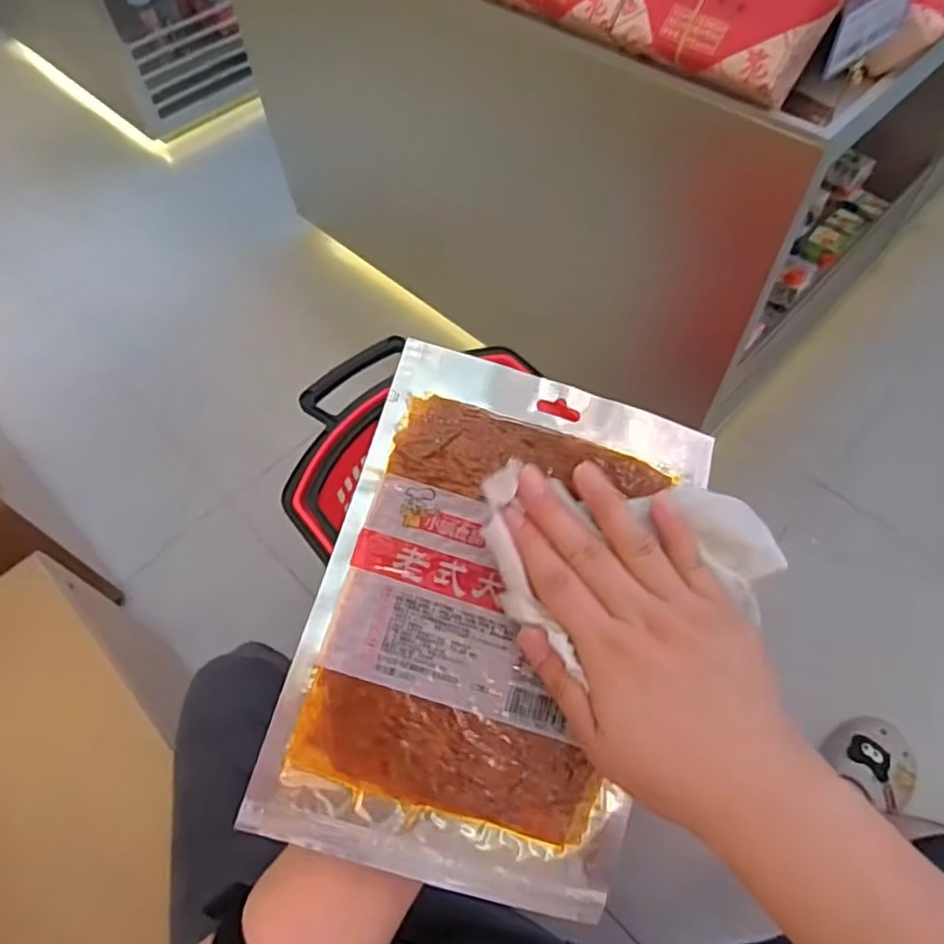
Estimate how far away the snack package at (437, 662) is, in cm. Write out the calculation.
Endpoints: (562, 384), (414, 880)
True size ≈ 26.1 cm
Size in pixels = √((562 - 414)² + (880 - 384)²) = 518 px
Focal length ≈ 650 px
Distance from the camera = focal length · true size / size in pixels = 650 · 26.1 / 518 = 32.8 cm
